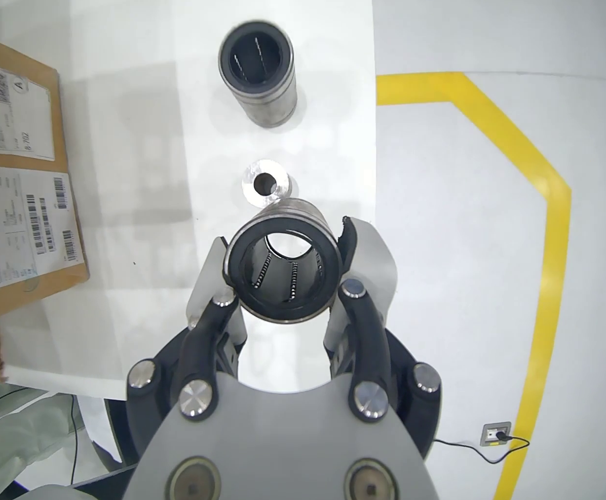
Query: The bearing at (x=291, y=211) and the surface at (x=503, y=323): which of them is farther from the lens?
a: the bearing at (x=291, y=211)
b: the surface at (x=503, y=323)
Result: b: the surface at (x=503, y=323)
Query: The bearing at (x=291, y=211) from the surface at (x=497, y=44), distance?
a: 1110 millimeters
b: 1824 millimeters
Result: a: 1110 millimeters
Query: Is the surface at (x=220, y=65) nearer the camera than the surface at (x=265, y=377), or is it the reverse?
a: the surface at (x=265, y=377)
b: the surface at (x=220, y=65)
Result: b: the surface at (x=220, y=65)
Query: Say whether the surface at (x=203, y=134) is located less than 130 millimeters from the camera that shot this.
a: Yes
b: No
Result: b: No
Query: Does the surface at (x=497, y=428) lie farther from the camera than the surface at (x=353, y=220)?
a: Yes
b: No
Result: a: Yes
Query: depth of the surface at (x=497, y=44)
a: 1308 millimeters
b: 4800 millimeters
c: 2506 millimeters
d: 683 millimeters
Result: d: 683 millimeters
